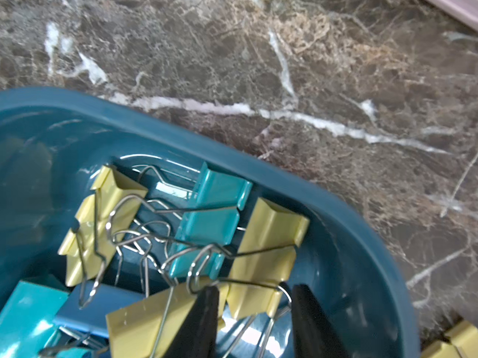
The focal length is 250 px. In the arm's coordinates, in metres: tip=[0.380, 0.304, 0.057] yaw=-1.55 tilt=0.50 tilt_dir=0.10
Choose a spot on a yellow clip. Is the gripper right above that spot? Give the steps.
Yellow clip: pixel (277, 227)
Spot straight below the gripper: (254, 275)
Offset right in the image ~ 0.010 m
Offset up in the image ~ 0.022 m
Image right, in the arm's axes = (cos(yaw), sin(yaw)) = (cos(-1.55), sin(-1.55)) = (0.021, -1.000)
Image up, in the arm's axes = (-sin(yaw), cos(yaw)) = (1.000, 0.021)
Move = offset right * image right + offset up * image up = 0.010 * (0.021, -1.000) + 0.022 * (1.000, 0.021) = (0.022, -0.010) m
New position = tip + move = (0.380, 0.304) + (0.022, -0.010) = (0.402, 0.294) m
Distance to move = sqrt(0.022**2 + (-0.010)**2) = 0.024 m
Lined up (within 0.02 m)? 0.024 >= 0.02, so no
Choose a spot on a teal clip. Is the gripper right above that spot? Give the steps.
Teal clip: pixel (23, 331)
Spot straight below the gripper: (254, 275)
Offset right in the image ~ -0.108 m
Offset up in the image ~ -0.024 m
Image right, in the arm's axes = (cos(yaw), sin(yaw)) = (cos(-1.55), sin(-1.55)) = (0.021, -1.000)
Image up, in the arm's axes = (-sin(yaw), cos(yaw)) = (1.000, 0.021)
Move = offset right * image right + offset up * image up = -0.108 * (0.021, -1.000) + (-0.024) * (1.000, 0.021) = (-0.026, 0.107) m
New position = tip + move = (0.380, 0.304) + (-0.026, 0.107) = (0.354, 0.411) m
Distance to move = sqrt((-0.026)**2 + 0.107**2) = 0.110 m
Lined up (within 0.02 m)? 0.110 >= 0.02, so no
